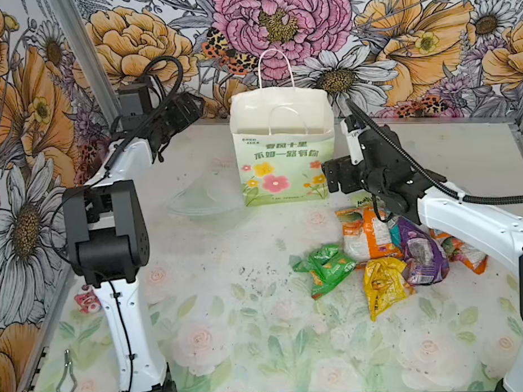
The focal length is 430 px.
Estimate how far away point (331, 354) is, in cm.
83.7
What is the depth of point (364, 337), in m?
0.853
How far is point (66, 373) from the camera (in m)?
0.810
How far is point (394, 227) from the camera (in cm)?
94.8
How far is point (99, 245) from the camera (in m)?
0.585
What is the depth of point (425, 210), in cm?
63.4
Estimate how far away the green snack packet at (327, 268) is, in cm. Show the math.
Opposite edges: (315, 250), (339, 286)
Real size: about 9.2 cm
Size in the image = sqrt((339 - 315)^2 + (286 - 250)^2) = 43 px
Distance = focal length * real size / size in the image = 430 * 9.2 / 43 = 92.0 cm
